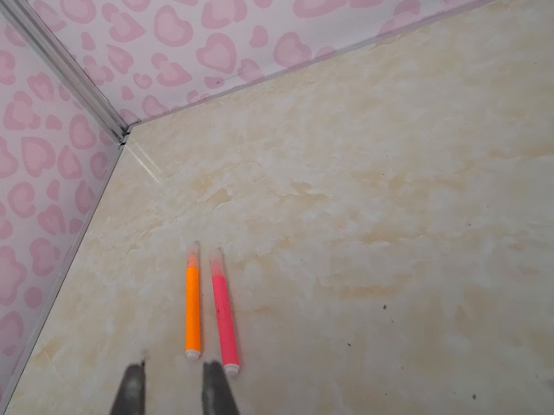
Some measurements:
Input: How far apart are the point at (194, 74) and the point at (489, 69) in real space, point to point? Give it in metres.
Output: 0.431 metres.
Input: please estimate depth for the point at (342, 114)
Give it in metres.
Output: 0.515 metres.
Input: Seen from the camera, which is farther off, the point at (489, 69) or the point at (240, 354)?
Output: The point at (489, 69).
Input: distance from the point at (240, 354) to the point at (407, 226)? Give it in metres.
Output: 0.193 metres.
